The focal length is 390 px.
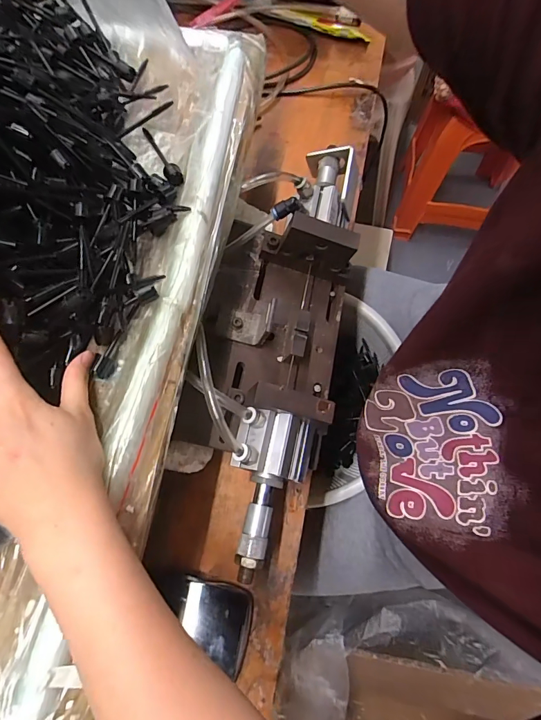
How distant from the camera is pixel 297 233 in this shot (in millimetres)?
385

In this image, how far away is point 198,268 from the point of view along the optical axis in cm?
32.8

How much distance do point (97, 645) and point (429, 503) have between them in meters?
0.22

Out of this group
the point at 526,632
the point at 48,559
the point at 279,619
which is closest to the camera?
the point at 526,632

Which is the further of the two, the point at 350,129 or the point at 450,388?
the point at 350,129

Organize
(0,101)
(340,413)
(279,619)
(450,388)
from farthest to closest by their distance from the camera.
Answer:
(340,413) > (279,619) > (0,101) > (450,388)

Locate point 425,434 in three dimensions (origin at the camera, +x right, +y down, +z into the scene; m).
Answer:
(0.111, 0.053, 0.282)

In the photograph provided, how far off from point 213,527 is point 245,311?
0.730 ft

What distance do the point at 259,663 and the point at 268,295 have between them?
354mm

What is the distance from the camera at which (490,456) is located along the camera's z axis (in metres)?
0.26

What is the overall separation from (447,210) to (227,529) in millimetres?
1184

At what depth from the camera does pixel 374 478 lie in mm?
311

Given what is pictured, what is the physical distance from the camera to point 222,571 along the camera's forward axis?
383mm

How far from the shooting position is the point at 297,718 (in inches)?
22.93

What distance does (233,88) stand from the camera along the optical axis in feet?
1.29

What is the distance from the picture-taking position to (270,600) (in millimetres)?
373

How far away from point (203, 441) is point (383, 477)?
0.556 feet

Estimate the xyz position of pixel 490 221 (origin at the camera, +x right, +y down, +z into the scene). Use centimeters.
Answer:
(10.5, -6.6, 18.8)

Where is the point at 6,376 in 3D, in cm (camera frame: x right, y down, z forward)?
(-16.6, 1.0, 24.7)

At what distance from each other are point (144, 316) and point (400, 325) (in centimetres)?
44.5

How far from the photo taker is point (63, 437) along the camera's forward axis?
25.0cm

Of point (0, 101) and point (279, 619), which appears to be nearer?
point (0, 101)

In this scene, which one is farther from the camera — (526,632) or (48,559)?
(48,559)
